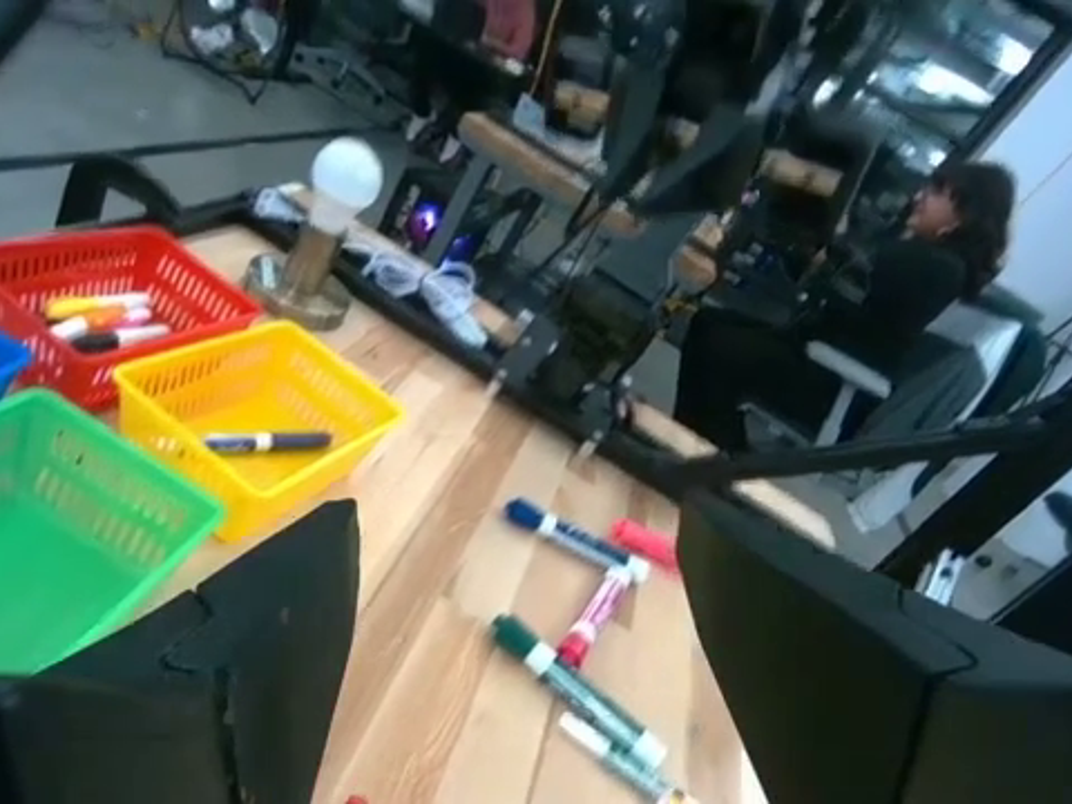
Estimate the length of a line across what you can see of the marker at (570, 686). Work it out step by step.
True size: about 12.0 cm
Opposite edges: (495, 622), (660, 762)
Apparent size = sqrt((660 - 495)^2 + (762 - 622)^2) = 216 px
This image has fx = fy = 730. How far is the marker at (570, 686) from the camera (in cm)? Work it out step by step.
Depth = focal length * true size / apparent size = 730 * 12.0 / 216 = 40.6 cm
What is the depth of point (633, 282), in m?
0.639
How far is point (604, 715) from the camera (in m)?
0.415
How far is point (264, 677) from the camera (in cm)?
6.7
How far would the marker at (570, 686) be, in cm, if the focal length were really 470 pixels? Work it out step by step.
Depth = focal length * true size / apparent size = 470 * 12.0 / 216 = 26.1 cm
